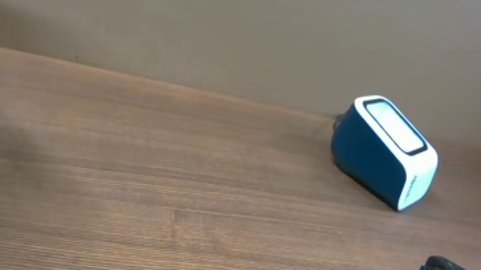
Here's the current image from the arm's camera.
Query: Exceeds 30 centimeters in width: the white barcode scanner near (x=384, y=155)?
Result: No.
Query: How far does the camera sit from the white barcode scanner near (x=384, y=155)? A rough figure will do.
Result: I'd say 48 centimeters.
